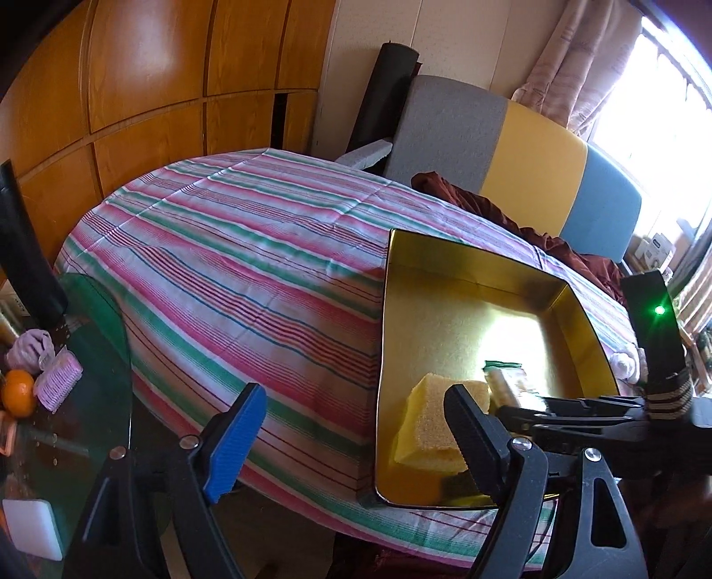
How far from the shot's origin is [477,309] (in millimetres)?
306

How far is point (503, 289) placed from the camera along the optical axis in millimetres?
339

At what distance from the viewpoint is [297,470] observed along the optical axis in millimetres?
166

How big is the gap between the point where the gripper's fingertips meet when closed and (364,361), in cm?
10.7

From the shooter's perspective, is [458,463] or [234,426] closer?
[234,426]

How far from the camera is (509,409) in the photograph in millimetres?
173

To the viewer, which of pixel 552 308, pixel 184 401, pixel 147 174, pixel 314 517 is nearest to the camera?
pixel 314 517

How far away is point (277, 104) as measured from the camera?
860 mm

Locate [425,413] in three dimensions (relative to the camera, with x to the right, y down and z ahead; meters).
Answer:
(0.047, 0.067, 0.168)

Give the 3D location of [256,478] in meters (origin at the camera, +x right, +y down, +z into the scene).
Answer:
(-0.069, 0.118, 0.158)

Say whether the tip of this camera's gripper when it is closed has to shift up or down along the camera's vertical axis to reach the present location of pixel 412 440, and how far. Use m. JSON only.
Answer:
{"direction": "down", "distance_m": 0.047}

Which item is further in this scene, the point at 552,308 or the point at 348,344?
the point at 552,308

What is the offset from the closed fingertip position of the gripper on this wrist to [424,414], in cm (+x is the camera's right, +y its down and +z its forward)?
(4.7, 3.3, 3.7)

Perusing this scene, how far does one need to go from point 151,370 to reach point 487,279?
1.314 feet

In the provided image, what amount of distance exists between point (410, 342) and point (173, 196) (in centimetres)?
48.7

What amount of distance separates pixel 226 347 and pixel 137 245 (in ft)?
0.82

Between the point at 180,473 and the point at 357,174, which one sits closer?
the point at 180,473

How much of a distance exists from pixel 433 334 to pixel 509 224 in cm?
45.6

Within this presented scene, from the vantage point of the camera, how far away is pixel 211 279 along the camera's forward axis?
0.27 metres

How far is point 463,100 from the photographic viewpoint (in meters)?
0.74

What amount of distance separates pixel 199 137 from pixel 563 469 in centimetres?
98.7

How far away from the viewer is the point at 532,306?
33.4 cm

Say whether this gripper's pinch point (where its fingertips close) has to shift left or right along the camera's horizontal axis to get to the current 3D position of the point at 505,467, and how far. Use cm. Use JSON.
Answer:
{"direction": "right", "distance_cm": 4.6}

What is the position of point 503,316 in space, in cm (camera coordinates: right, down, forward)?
(18.9, 0.6, 30.8)

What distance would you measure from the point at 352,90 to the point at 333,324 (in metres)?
1.33

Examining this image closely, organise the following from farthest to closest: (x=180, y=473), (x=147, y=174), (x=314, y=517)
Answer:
(x=147, y=174) > (x=314, y=517) > (x=180, y=473)

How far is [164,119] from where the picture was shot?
1.525ft
